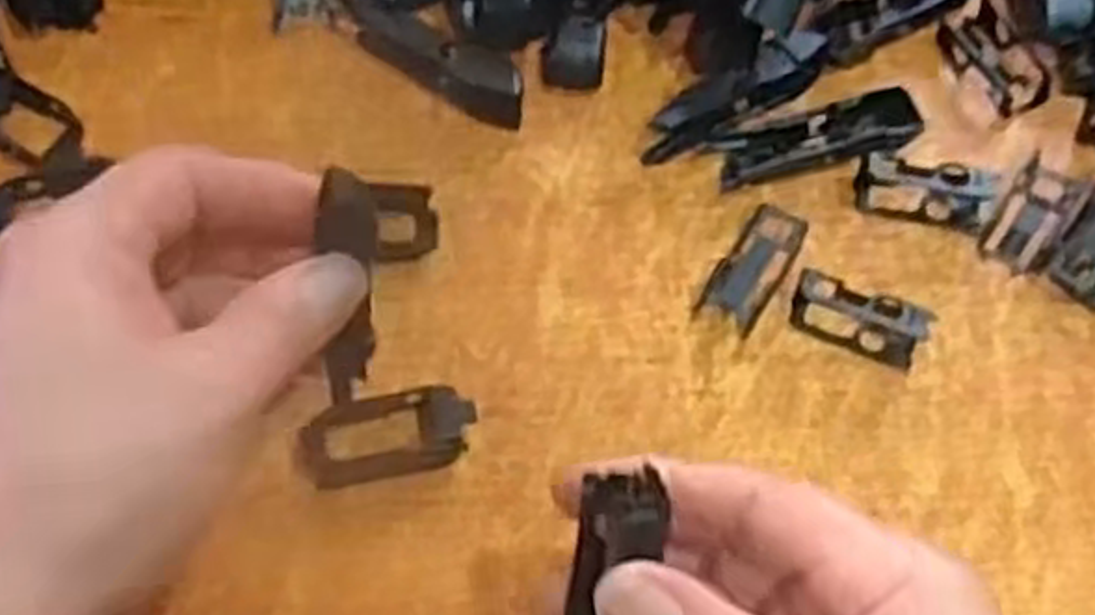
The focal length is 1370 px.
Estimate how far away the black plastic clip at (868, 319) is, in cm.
39.6
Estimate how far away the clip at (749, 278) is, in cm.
41.2
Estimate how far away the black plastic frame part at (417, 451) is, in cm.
39.7
